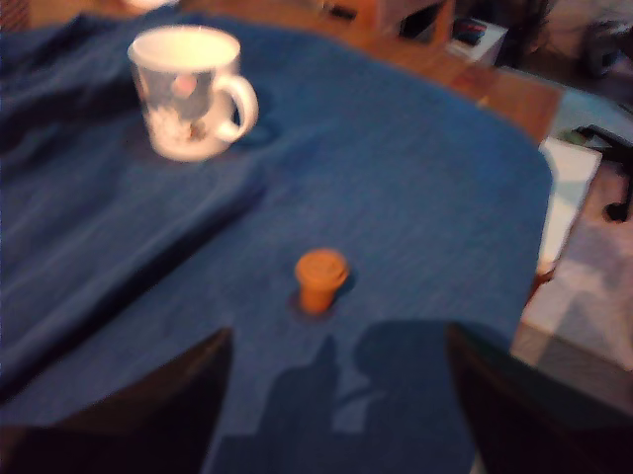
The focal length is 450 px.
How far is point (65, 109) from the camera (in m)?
0.356
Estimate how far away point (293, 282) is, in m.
0.290
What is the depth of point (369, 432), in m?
0.224
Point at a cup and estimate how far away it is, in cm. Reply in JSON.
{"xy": [192, 88], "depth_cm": 33.9}
